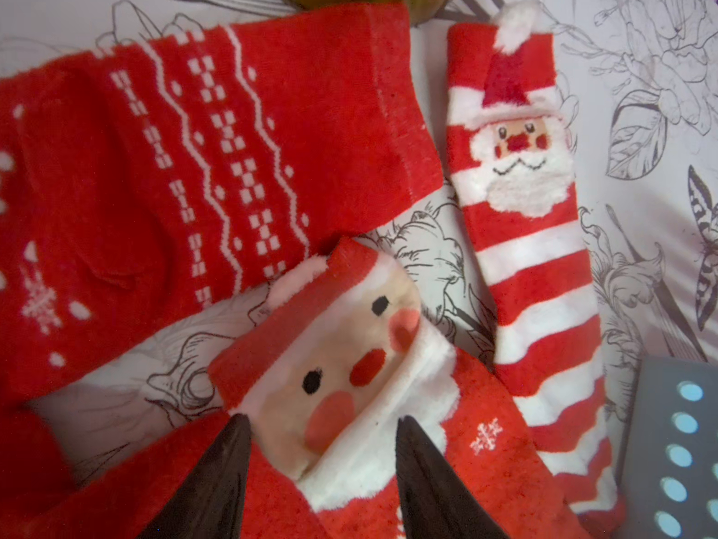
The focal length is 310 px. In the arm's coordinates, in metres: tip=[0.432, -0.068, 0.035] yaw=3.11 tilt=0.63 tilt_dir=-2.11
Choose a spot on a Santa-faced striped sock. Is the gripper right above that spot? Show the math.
Santa-faced striped sock: at (524, 255)
Going straight down, the gripper lands at: (312, 415)
Offset right in the image ≈ 0.098 m
Offset up in the image ≈ 0.054 m
Image right, in the arm's axes = (cos(yaw), sin(yaw)) = (cos(3.11), sin(3.11)) = (-1.000, 0.032)
Image up, in the arm's axes = (-sin(yaw), cos(yaw)) = (-0.032, -1.000)
Move = offset right × image right + offset up × image up = 0.098 × (-1.000, 0.032) + 0.054 × (-0.032, -1.000) = (-0.100, -0.051) m
Target = tip + move = (0.432, -0.068) + (-0.100, -0.051) = (0.332, -0.119) m
Distance to move = √((-0.100)² + (-0.051)²) = 0.112 m
Lined up (within 0.02 m)? 0.112 ≥ 0.02, so no
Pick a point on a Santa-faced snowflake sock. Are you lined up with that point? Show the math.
Santa-faced snowflake sock: at (343, 360)
Going straight down, the gripper lands at: (312, 415)
Offset right in the image ≈ 0.012 m
Offset up in the image ≈ 0.016 m
Image right, in the arm's axes = (cos(yaw), sin(yaw)) = (cos(3.11), sin(3.11)) = (-1.000, 0.032)
Image up, in the arm's axes = (-sin(yaw), cos(yaw)) = (-0.032, -1.000)
Move = offset right × image right + offset up × image up = 0.012 × (-1.000, 0.032) + 0.016 × (-0.032, -1.000) = (-0.013, -0.016) m
Target = tip + move = (0.432, -0.068) + (-0.013, -0.016) = (0.419, -0.084) m
Distance to move = √((-0.013)² + (-0.016)²) = 0.021 m
Lined up (within 0.02 m)? 0.021 ≥ 0.02, so no
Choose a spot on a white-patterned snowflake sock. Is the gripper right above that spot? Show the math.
White-patterned snowflake sock: at (184, 154)
Going straight down, the gripper lands at: (312, 415)
Offset right in the image ≈ -0.043 m
Offset up in the image ≈ 0.082 m
Image right, in the arm's axes = (cos(yaw), sin(yaw)) = (cos(3.11), sin(3.11)) = (-1.000, 0.032)
Image up, in the arm's axes = (-sin(yaw), cos(yaw)) = (-0.032, -1.000)
Move = offset right × image right + offset up × image up = -0.043 × (-1.000, 0.032) + 0.082 × (-0.032, -1.000) = (0.040, -0.083) m
Target = tip + move = (0.432, -0.068) + (0.040, -0.083) = (0.472, -0.151) m
Distance to move = √(0.040² + (-0.083)²) = 0.092 m
Lined up (within 0.02 m)? 0.092 ≥ 0.02, so no
